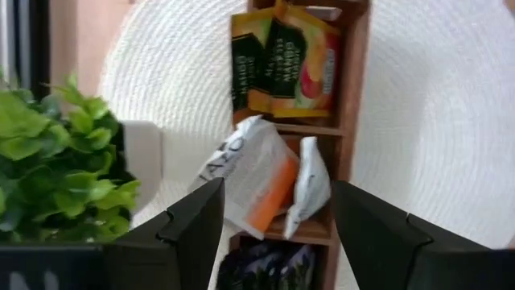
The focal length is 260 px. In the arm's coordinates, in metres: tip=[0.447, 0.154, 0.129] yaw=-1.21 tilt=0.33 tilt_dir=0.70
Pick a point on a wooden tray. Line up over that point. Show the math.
Wooden tray: pixel (333, 129)
Spot straight below the gripper: (286, 171)
Gap right in the picture ≈ 0.031 m
Gap up in the picture ≈ 0.029 m
Picture right, in the arm's axes = (cos(yaw), sin(yaw)) = (cos(-1.21), sin(-1.21)) = (0.353, -0.936)
Picture up, in the arm's axes = (-sin(yaw), cos(yaw)) = (0.936, 0.353)
Move = gap right × picture right + gap up × picture up = 0.031 × (0.353, -0.936) + 0.029 × (0.936, 0.353) = (0.038, -0.019) m
Target = tip + move = (0.447, 0.154) + (0.038, -0.019) = (0.485, 0.135) m
Length of the move = √(0.038² + (-0.019)²) = 0.042 m
Lined up to begin with (within 0.02 m)? 0.042 ≥ 0.02, so no
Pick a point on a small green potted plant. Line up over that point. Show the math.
Small green potted plant: pixel (68, 185)
Spot straight below the gripper: (286, 171)
Gap right in the picture ≈ -0.082 m
Gap up in the picture ≈ 0.004 m
Picture right, in the arm's axes = (cos(yaw), sin(yaw)) = (cos(-1.21), sin(-1.21)) = (0.353, -0.936)
Picture up, in the arm's axes = (-sin(yaw), cos(yaw)) = (0.936, 0.353)
Move = gap right × picture right + gap up × picture up = -0.082 × (0.353, -0.936) + 0.004 × (0.936, 0.353) = (-0.025, 0.078) m
Target = tip + move = (0.447, 0.154) + (-0.025, 0.078) = (0.422, 0.232) m
Length of the move = √((-0.025)² + 0.078²) = 0.082 m
Lined up to begin with (within 0.02 m)? 0.082 ≥ 0.02, so no
